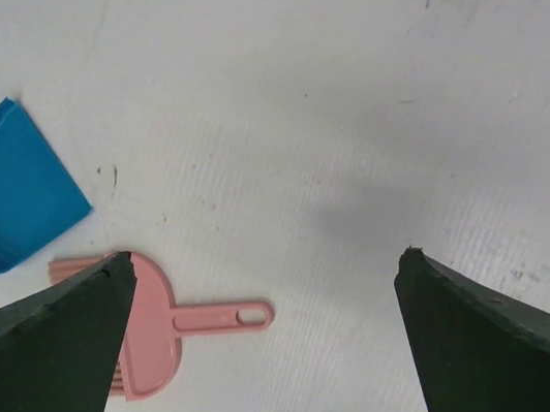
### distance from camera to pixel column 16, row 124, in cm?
That's 38.1 cm.

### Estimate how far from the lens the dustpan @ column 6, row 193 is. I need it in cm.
Depth: 38.8 cm.

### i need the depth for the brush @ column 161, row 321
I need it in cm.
Around 35.1 cm.

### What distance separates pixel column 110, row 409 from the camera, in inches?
14.6 in from the camera.

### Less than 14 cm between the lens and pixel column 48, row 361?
Yes

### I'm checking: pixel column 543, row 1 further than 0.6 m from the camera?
No

